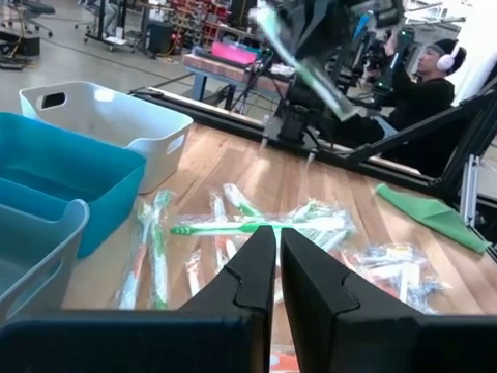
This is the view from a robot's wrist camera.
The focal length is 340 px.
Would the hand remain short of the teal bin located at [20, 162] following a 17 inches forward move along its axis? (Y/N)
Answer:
N.
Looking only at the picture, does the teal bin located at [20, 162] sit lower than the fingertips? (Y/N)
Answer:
N.
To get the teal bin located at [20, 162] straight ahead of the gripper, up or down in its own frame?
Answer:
Down.
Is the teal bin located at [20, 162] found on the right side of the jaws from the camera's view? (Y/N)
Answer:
N.
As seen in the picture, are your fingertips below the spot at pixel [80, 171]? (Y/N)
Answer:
Y.
